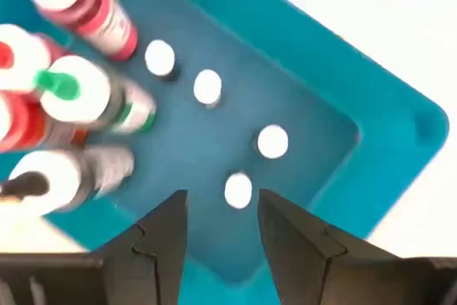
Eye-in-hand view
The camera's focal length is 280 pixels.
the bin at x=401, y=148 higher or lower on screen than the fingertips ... higher
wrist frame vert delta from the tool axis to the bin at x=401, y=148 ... 0.4 cm up
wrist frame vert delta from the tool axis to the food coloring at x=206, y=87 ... 3.7 cm up
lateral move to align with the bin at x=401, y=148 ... 11.0 cm right
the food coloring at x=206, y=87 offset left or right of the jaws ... 0.6 cm left
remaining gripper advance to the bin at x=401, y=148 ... 5.7 cm
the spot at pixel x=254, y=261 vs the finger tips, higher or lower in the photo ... lower
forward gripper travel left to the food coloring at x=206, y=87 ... 7.3 cm
